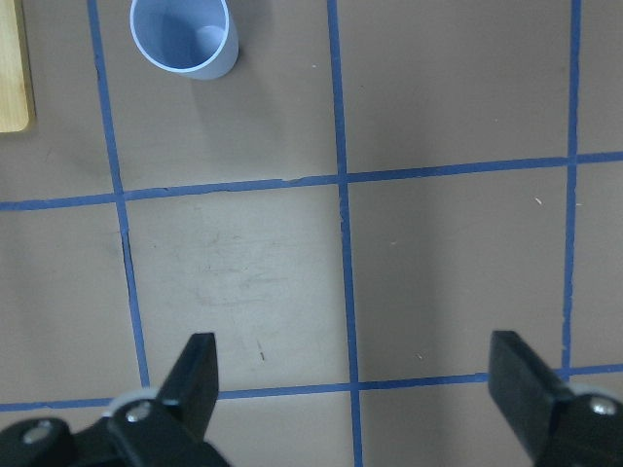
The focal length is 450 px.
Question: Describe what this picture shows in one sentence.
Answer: A robot gripper's two dark fingers are seen over a grey surface marked with a grid of blue lines, with a pale-blue cup near the top and part of a flat tan object at the top left.

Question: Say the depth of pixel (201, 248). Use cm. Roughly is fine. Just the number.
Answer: 48

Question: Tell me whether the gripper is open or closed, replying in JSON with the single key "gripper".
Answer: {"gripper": "open"}

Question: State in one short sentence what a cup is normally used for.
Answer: A cup is normally used for holding drinks.

